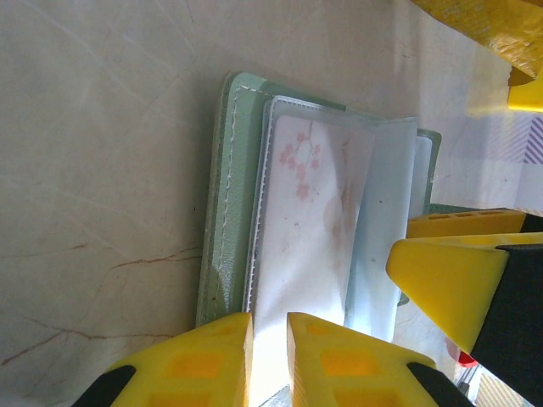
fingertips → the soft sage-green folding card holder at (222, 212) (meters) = 0.038
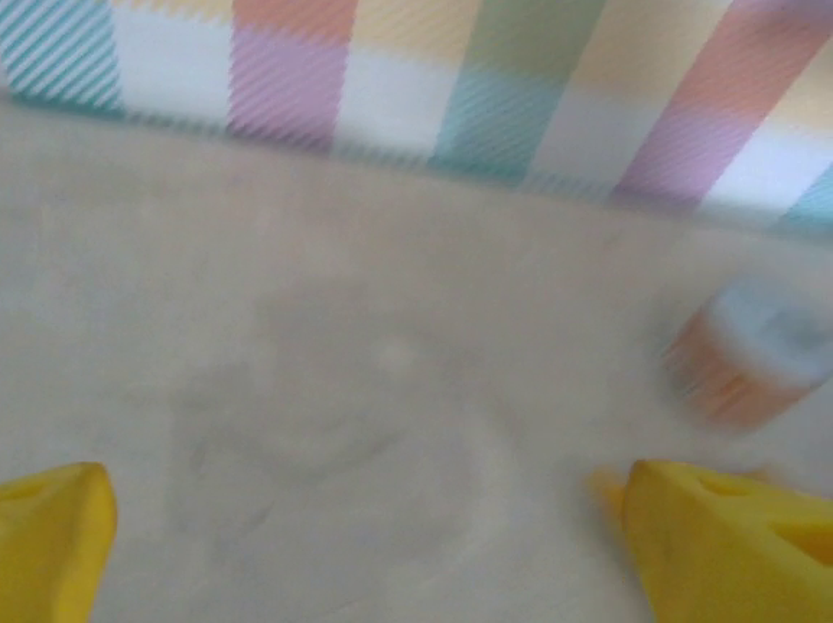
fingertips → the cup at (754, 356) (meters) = 0.305
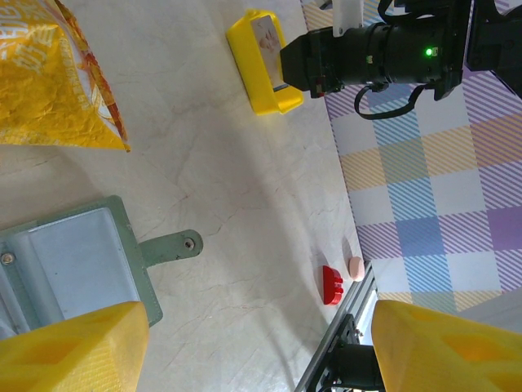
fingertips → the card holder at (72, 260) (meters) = 0.159
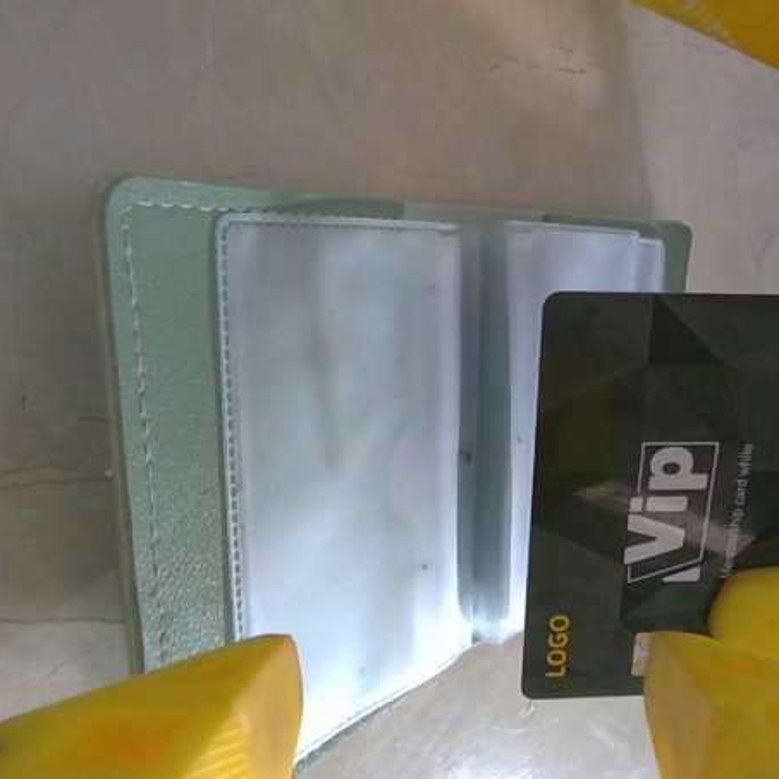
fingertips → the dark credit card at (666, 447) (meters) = 0.056
